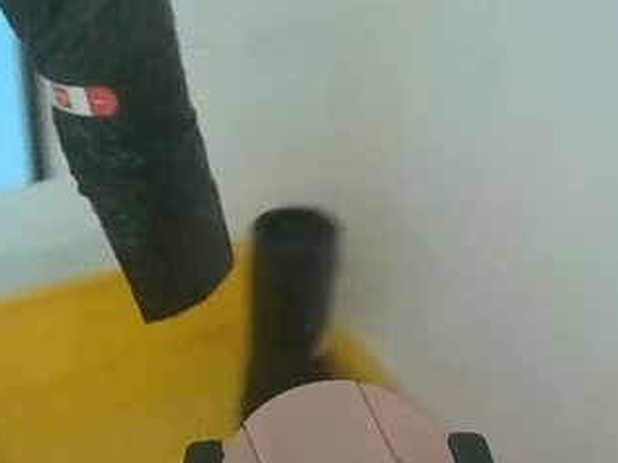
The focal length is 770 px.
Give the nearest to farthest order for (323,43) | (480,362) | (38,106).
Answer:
1. (480,362)
2. (323,43)
3. (38,106)

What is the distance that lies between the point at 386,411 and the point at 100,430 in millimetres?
355

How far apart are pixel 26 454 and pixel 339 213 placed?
0.240 metres

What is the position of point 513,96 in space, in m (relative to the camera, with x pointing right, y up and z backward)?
(0.088, 0.057, -0.339)

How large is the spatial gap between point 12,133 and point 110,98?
2.822 feet

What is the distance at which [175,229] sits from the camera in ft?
0.895

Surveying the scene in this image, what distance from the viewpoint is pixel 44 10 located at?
22.1 centimetres

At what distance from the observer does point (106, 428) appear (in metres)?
0.477

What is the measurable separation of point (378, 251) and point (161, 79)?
0.220 meters

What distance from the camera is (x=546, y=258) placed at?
0.340m

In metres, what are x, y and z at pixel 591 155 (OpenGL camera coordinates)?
(0.112, 0.030, -0.311)

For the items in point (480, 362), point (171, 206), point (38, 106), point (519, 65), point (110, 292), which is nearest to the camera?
point (171, 206)

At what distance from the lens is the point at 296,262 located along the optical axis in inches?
14.80

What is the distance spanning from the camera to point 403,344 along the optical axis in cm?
43.4

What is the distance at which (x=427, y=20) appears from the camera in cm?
37.3

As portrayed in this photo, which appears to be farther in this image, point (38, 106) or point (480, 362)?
point (38, 106)

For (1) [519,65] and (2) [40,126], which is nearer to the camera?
(1) [519,65]

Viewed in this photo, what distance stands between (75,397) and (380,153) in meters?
0.255

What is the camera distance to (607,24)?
29.4cm

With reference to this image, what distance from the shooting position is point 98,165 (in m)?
0.256

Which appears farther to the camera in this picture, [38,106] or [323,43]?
[38,106]

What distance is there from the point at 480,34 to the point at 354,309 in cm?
18.5

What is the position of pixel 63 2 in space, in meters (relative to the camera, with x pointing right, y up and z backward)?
(-0.068, 0.063, -0.220)
